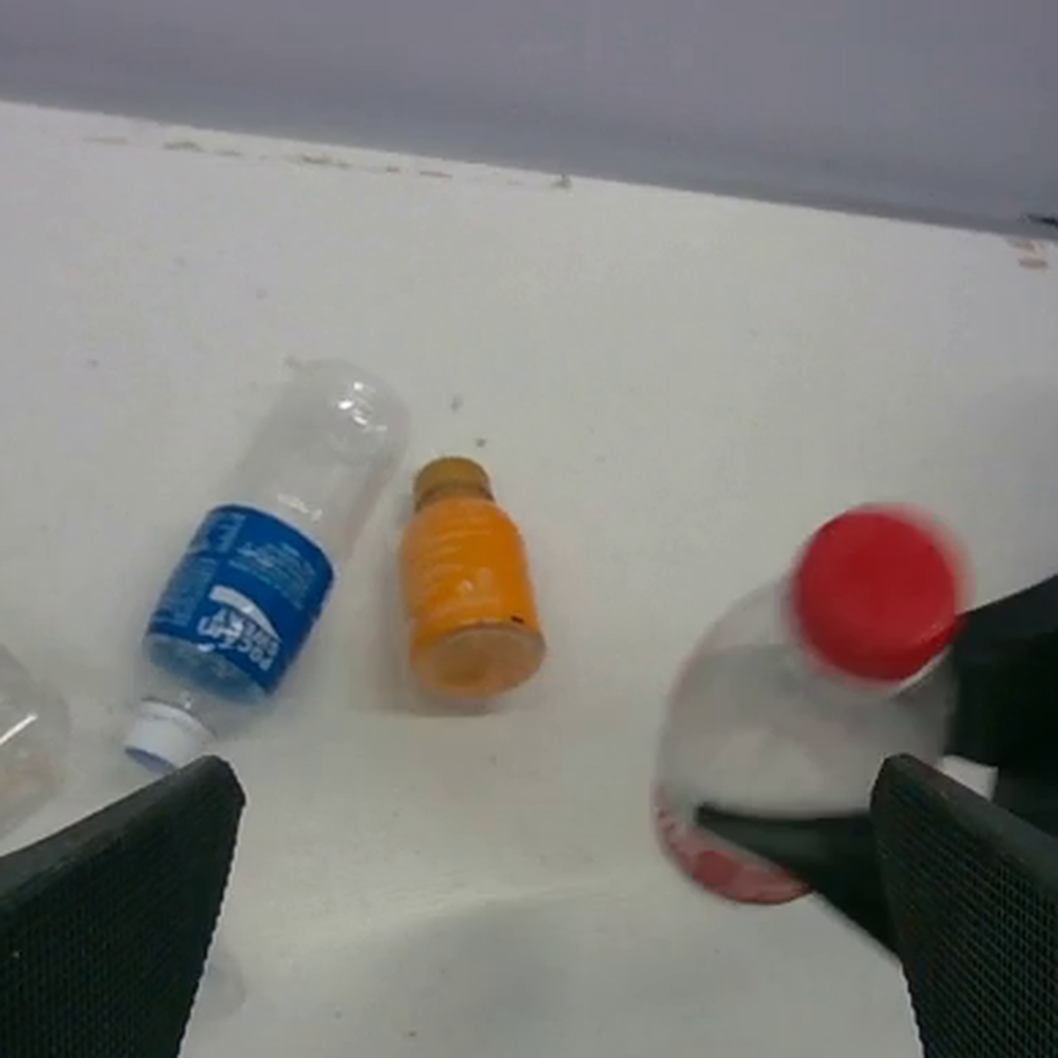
Along the viewing direction, how far away is the white cap (mm)?
It's roughly 431 millimeters from the lens.
The length of the blue-labelled bottle at (246,593) is what (mm)?
206 millimeters end to end.
Tell me the actual length of the orange bottle at (478,642). Answer in mm.
123 millimeters.
The blue-labelled bottle at (246,593) — how wide is it in reality (mm)?
Best guess: 61 millimeters.
